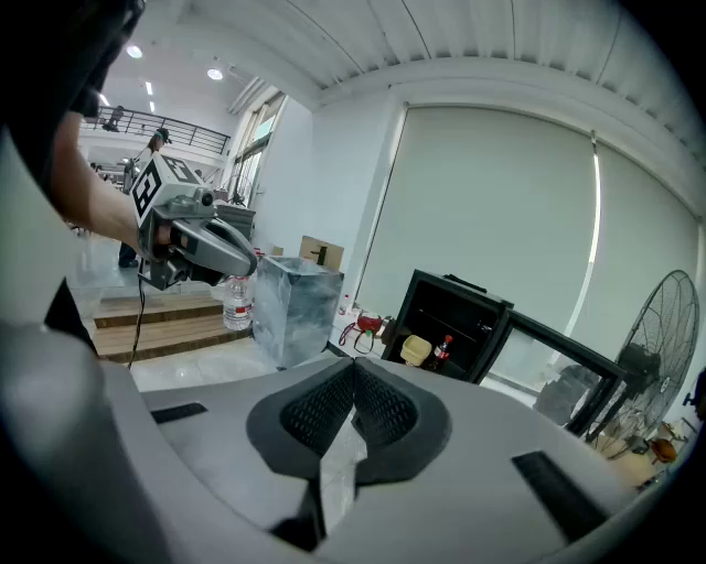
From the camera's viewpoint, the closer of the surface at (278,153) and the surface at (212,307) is the surface at (212,307).
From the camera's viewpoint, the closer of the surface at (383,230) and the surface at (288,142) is the surface at (383,230).
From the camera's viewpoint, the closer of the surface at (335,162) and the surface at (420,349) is the surface at (420,349).
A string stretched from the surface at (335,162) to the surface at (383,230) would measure 0.91 m.
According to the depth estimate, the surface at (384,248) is 1.56 m from the camera.
